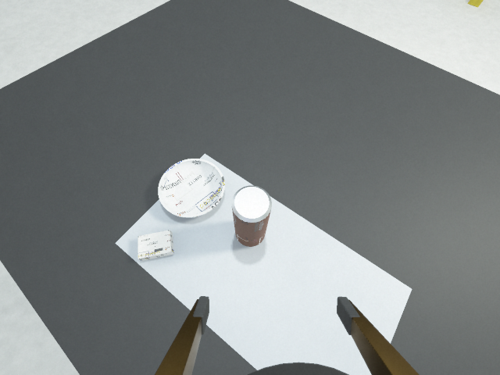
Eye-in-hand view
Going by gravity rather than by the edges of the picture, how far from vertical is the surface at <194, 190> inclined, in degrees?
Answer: 90 deg.
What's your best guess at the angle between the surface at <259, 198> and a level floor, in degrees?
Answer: 0 deg.
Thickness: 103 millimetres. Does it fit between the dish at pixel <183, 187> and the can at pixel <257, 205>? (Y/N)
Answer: N.
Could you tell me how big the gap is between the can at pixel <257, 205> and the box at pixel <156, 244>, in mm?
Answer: 109 millimetres.
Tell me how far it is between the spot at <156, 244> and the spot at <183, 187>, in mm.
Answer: 119 millimetres.
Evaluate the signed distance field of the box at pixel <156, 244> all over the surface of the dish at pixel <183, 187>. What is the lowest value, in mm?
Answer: 26 millimetres.
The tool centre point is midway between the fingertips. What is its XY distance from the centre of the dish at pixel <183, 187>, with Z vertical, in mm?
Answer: 236 millimetres.
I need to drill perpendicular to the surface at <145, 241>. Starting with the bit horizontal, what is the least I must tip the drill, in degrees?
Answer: 90 deg.
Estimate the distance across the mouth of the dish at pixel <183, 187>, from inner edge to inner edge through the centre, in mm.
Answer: 113 millimetres.
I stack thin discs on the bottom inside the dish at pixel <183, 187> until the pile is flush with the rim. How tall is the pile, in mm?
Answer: 22 millimetres.
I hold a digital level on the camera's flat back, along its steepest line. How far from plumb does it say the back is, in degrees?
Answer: 63 deg.
